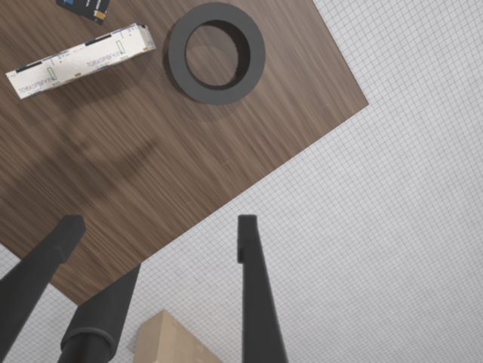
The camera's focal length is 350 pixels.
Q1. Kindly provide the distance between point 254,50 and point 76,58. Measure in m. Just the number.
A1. 0.191

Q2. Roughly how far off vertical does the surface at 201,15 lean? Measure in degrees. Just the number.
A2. 90

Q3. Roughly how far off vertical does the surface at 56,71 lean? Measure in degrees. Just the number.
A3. 90

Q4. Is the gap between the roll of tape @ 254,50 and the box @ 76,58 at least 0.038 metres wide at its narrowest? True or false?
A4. False

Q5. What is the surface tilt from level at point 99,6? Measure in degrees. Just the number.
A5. 0

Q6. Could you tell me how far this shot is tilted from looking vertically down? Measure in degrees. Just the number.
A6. 23

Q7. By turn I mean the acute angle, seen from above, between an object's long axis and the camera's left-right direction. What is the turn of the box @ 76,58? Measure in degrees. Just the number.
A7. 19

